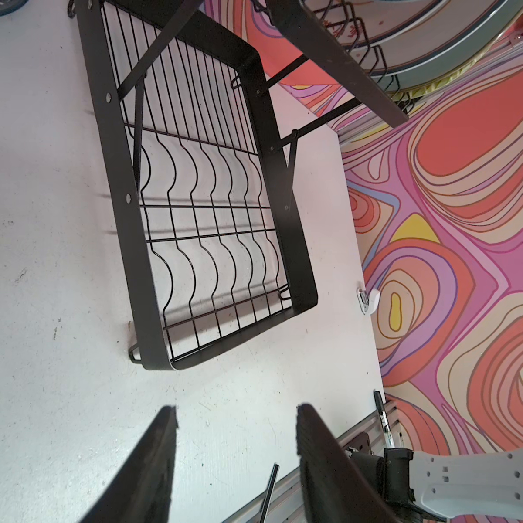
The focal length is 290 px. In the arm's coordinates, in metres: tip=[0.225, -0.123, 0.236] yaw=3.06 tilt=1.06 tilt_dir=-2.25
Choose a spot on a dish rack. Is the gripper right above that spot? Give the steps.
Dish rack: pixel (218, 271)
Going straight down, the gripper lands at: (41, 392)
Error right in the image ≈ 0.176 m
Error up in the image ≈ 0.132 m
Image right, in the arm's axes = (cos(yaw), sin(yaw)) = (cos(3.06), sin(3.06)) = (-0.997, 0.082)
Image up, in the arm's axes = (-sin(yaw), cos(yaw)) = (-0.082, -0.997)
Move = error right · image right + error up · image up = 0.176 · (-0.997, 0.082) + 0.132 · (-0.082, -0.997) = (-0.186, -0.117) m
Goal = tip + move = (0.225, -0.123) + (-0.186, -0.117) = (0.039, -0.240) m
Length of the move = √((-0.186)² + (-0.117)²) = 0.220 m
Lined up (within 0.02 m)? 0.220 ≥ 0.02, so no
